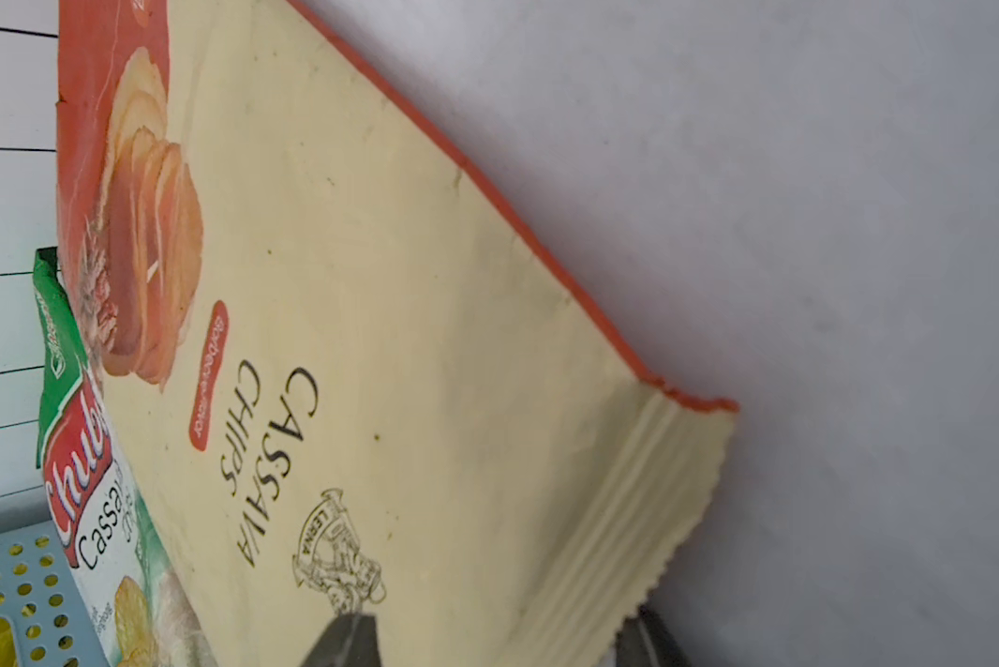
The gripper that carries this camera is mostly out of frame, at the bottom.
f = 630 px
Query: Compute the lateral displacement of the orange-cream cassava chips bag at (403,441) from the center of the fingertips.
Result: Left by 0.017 m.
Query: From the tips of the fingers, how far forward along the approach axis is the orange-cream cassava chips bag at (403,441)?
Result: ~0.028 m.
